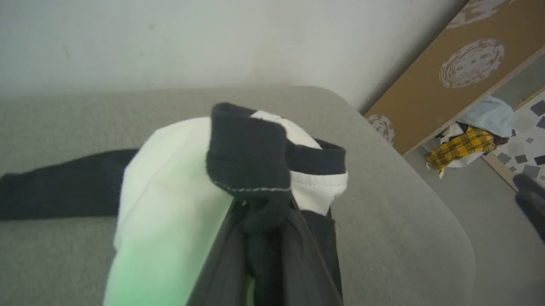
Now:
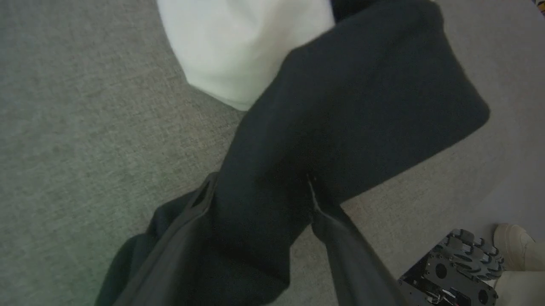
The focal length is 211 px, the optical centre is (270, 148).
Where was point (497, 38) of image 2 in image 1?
[414, 248]
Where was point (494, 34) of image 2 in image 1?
[412, 245]
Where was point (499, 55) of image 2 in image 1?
[417, 269]
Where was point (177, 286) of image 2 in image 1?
on the gripper
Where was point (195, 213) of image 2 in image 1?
on the gripper
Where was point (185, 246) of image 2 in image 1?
on the gripper
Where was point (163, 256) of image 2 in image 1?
on the gripper
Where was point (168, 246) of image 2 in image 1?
on the gripper
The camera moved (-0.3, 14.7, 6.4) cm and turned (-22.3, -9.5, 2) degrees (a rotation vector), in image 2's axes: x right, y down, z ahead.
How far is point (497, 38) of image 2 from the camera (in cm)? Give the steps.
Same point in image 1: (414, 248)
Lens distortion: too large to triangulate
Estimated depth: about 22.2 cm
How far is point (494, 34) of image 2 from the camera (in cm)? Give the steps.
Same point in image 1: (412, 245)
Lens distortion: too large to triangulate
Estimated depth: about 22.2 cm
